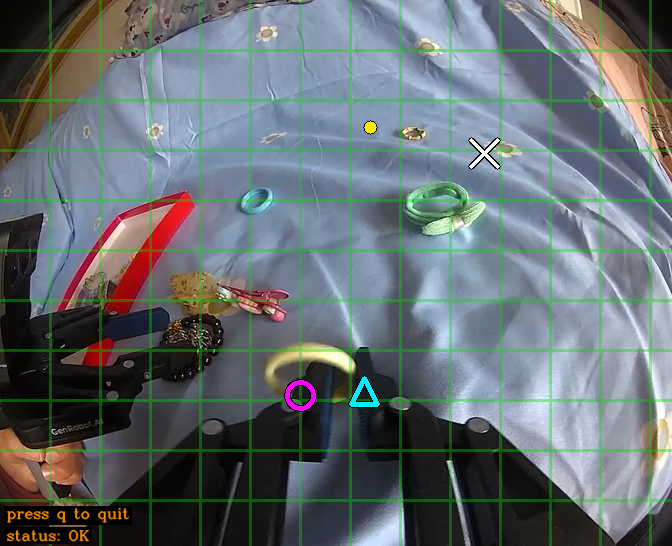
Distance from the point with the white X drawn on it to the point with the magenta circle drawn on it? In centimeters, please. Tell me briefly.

roughly 27.6 centimeters

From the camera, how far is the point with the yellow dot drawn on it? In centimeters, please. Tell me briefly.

It's roughly 29.6 centimeters from the lens.

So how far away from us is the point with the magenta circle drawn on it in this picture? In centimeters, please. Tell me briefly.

Somewhere near 8.5 centimeters.

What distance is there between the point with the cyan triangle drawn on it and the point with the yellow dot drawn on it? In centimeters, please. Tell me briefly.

Roughly 32.7 centimeters in a straight line.

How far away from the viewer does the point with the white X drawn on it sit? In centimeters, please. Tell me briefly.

Approximately 21.4 centimeters.

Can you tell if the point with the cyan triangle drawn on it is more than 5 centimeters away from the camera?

yes

